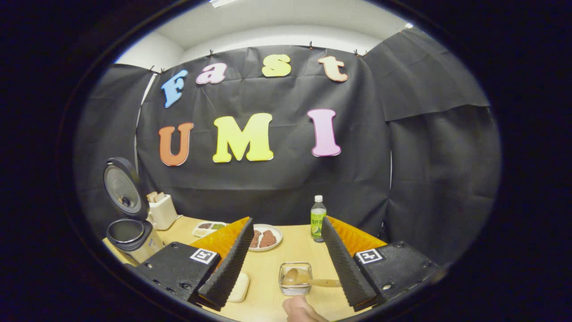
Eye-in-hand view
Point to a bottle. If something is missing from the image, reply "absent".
(318,219)
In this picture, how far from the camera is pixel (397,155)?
Seen from the camera, pixel (397,155) lies at a depth of 683 millimetres.
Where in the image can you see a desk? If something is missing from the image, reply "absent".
(290,248)
